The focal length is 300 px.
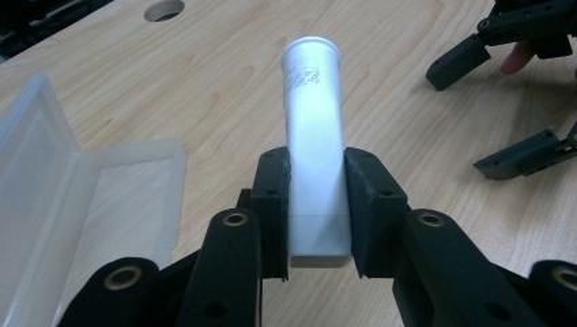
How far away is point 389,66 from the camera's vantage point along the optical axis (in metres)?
0.252

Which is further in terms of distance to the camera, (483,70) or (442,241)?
(483,70)

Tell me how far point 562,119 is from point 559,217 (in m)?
0.079

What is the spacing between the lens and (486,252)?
0.526 ft

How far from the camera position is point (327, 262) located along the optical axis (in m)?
0.092

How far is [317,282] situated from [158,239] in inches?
4.06

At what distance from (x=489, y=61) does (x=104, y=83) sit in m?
0.346

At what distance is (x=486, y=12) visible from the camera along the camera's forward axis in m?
0.277

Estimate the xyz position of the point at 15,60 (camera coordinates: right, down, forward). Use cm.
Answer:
(-30.2, -11.4, 32.5)

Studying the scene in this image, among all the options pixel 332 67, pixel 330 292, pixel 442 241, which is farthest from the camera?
pixel 330 292

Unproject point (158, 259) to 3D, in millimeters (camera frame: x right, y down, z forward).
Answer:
(-79, 58, 179)

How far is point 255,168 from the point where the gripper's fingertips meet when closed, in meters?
0.101

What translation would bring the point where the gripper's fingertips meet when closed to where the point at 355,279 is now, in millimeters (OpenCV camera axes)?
(27, 56, 47)

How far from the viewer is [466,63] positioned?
21.2 cm

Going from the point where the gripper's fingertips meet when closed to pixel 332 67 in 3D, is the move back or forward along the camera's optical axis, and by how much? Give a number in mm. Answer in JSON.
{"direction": "forward", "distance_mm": 21}

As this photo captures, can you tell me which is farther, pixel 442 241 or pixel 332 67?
pixel 332 67

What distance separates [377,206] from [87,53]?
1.196 ft

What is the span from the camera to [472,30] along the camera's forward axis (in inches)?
10.45

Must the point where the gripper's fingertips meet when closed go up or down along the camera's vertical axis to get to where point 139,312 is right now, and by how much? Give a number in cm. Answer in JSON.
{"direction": "down", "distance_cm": 1.9}

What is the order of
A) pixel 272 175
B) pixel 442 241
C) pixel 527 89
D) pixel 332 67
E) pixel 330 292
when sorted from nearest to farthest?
1. pixel 442 241
2. pixel 272 175
3. pixel 332 67
4. pixel 330 292
5. pixel 527 89

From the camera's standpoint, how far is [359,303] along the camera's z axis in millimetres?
154

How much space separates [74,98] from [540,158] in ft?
1.187

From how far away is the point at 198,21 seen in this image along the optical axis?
32.8 cm

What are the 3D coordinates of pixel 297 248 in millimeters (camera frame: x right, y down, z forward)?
(3, 25, 88)

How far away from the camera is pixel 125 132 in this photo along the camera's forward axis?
24.4 centimetres

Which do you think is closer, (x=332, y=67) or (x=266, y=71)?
(x=332, y=67)

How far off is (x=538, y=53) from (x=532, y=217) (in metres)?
0.116
